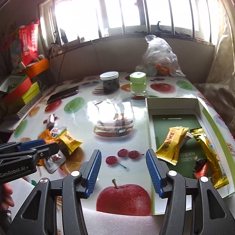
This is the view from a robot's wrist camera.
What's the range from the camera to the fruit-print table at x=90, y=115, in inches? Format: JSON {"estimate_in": 12.1}
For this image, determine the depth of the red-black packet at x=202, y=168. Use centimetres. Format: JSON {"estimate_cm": 12.1}
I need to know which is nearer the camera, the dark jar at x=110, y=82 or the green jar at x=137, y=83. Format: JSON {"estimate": "green jar"}
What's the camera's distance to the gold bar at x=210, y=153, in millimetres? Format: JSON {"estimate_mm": 131}
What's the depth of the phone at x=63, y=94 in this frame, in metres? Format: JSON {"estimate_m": 0.458}
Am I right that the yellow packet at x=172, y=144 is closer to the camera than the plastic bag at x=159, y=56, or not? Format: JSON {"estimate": true}
